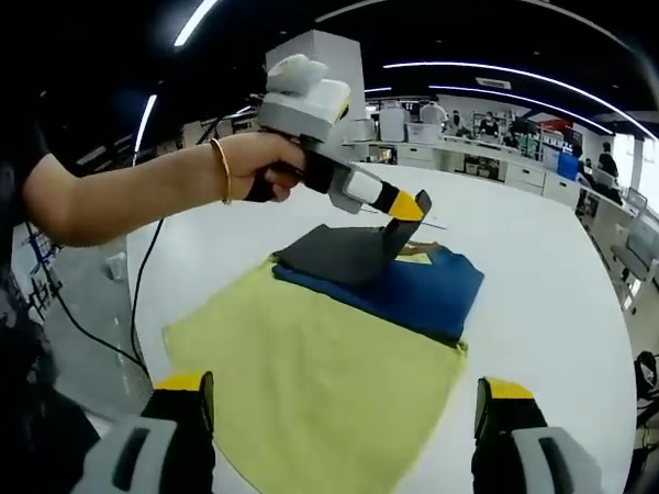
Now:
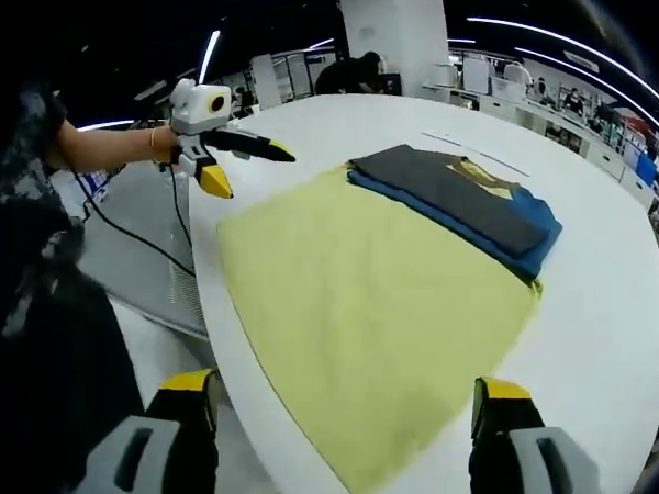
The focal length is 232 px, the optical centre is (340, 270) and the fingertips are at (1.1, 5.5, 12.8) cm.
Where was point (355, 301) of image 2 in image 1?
[297, 400]
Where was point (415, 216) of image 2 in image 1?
[339, 307]
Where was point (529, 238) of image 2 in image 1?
[450, 300]
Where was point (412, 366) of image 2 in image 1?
[357, 444]
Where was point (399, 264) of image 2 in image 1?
[329, 359]
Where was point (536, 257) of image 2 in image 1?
[458, 317]
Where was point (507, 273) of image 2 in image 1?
[430, 342]
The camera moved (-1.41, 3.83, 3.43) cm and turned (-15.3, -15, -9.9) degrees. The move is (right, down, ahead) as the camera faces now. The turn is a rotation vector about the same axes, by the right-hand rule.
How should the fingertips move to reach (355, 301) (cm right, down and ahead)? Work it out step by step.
Same point in image 1: (297, 400)
Lens distortion: too large to triangulate
Depth ≈ 19.8 cm
Right of the camera = (x − centre x) × depth / focal length = (355 − 340) × 19.8 / 232 = 1.3 cm
Down from the camera = (y − centre y) × depth / focal length = (301 − 270) × 19.8 / 232 = 2.6 cm
From the fingertips = (right, down, depth) − fingertips = (1.3, 2.6, 19.8) − (1.1, 5.5, 12.8) = (0.2, -2.9, 7.0) cm
Between the fingers? no
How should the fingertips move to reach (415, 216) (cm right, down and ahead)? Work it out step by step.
Same point in image 1: (339, 307)
Lens distortion: too large to triangulate
Depth ≈ 26.4 cm
Right of the camera ≈ 9.0 cm
Down from the camera ≈ -6.5 cm
From the fingertips = (right, down, depth) − fingertips = (9.0, -6.5, 26.4) − (1.1, 5.5, 12.8) = (7.9, -12.0, 13.6) cm
Between the fingers? no
